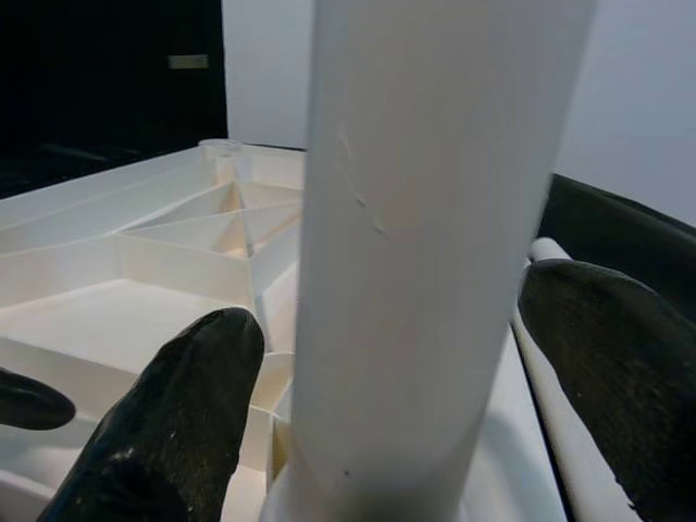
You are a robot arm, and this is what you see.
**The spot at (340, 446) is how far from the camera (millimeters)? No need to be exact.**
73 millimeters.

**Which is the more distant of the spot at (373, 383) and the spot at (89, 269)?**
The spot at (89, 269).

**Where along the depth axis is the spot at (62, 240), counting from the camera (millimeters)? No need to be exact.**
284 millimeters.

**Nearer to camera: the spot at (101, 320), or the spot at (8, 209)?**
The spot at (101, 320).

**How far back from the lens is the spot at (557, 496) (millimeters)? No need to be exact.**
131 millimeters.

